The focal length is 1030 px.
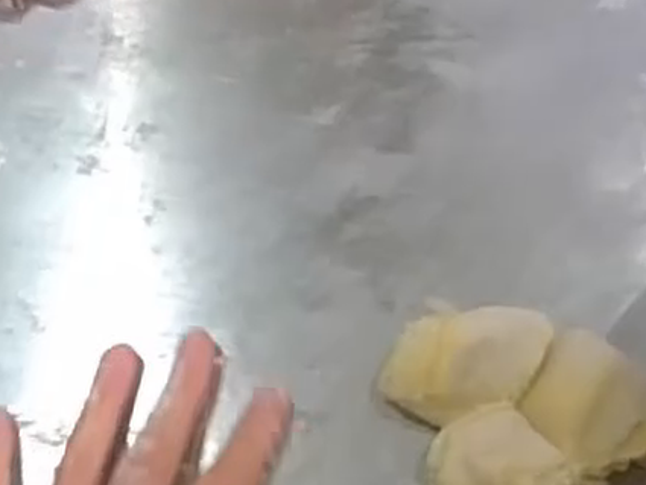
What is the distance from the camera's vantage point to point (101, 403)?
0.431 meters

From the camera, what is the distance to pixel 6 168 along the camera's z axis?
0.496 metres

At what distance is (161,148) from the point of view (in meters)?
0.502

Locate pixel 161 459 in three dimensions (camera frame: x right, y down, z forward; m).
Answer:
(-0.059, 0.081, 0.414)

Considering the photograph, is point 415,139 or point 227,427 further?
point 415,139

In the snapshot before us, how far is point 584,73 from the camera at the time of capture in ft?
1.647

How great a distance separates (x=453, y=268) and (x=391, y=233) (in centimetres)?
3.5

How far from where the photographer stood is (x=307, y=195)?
1.612 ft

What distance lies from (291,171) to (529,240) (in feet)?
0.386

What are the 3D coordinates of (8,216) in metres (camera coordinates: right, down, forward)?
(-0.136, -0.013, 0.484)

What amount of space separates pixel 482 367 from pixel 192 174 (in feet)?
0.573

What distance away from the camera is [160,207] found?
490 millimetres

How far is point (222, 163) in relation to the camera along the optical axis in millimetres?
500

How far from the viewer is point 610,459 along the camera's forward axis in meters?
0.395

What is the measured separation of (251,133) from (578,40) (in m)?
0.171

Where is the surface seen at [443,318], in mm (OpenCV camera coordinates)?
(48, 30, 416)

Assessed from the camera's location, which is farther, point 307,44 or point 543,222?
point 307,44

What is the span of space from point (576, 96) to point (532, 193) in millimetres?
59

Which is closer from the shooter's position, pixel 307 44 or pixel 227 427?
pixel 227 427

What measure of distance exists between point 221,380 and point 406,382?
81mm

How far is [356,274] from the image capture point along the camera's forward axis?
0.470 m
